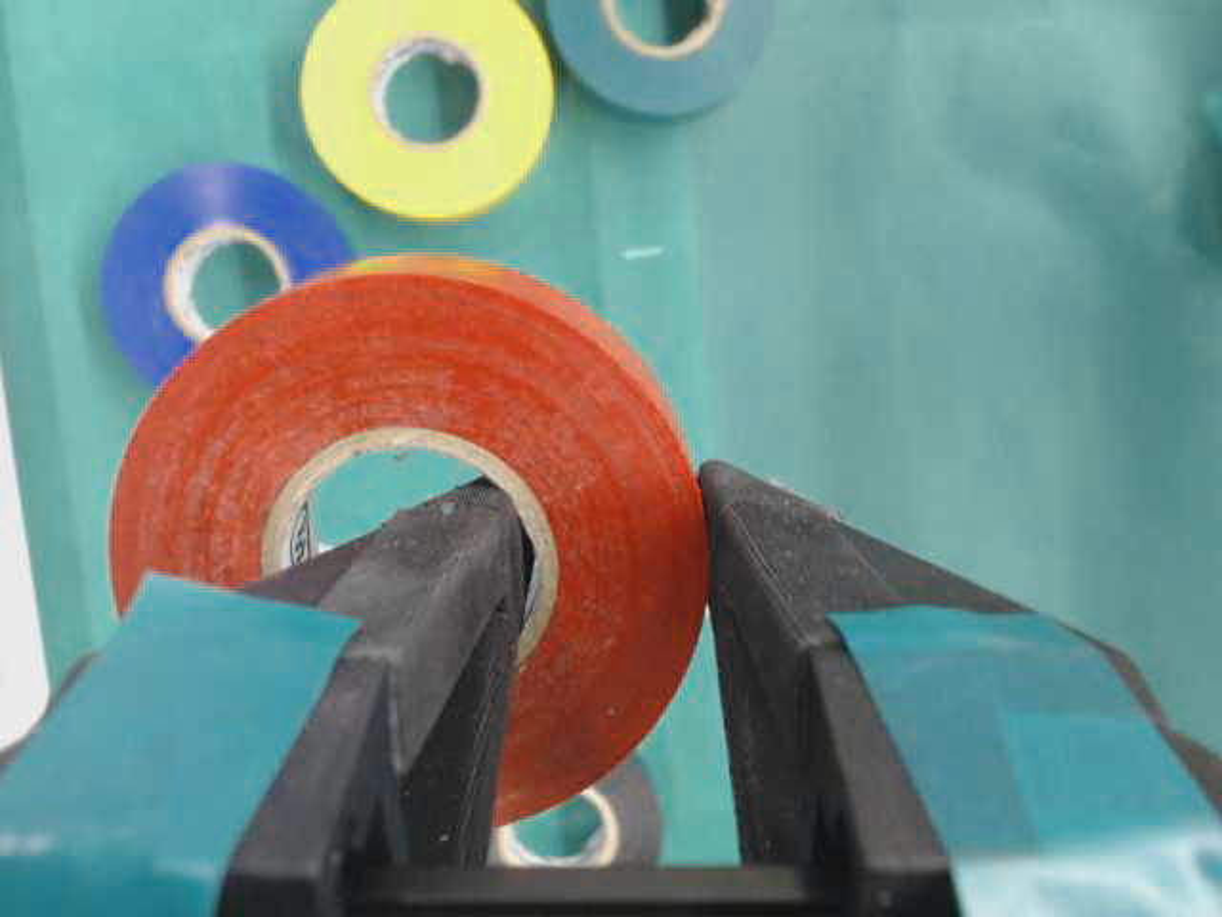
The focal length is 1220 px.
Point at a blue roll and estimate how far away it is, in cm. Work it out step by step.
Pixel: (655, 81)
Endpoints: (564, 59), (757, 59)
Apparent span = 757 - 564 = 193 px
Physical span: about 6.0 cm
Distance from the camera = focal length * physical span / apparent span = 1220 * 6.0 / 193 = 37.9 cm
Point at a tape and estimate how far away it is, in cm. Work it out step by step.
Pixel: (461, 176)
Endpoints: (304, 110), (550, 110)
Apparent span = 550 - 304 = 246 px
Physical span: about 7.5 cm
Distance from the camera = focal length * physical span / apparent span = 1220 * 7.5 / 246 = 37.2 cm
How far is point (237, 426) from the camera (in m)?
0.14
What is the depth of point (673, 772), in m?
0.41
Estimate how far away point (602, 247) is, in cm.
39.9
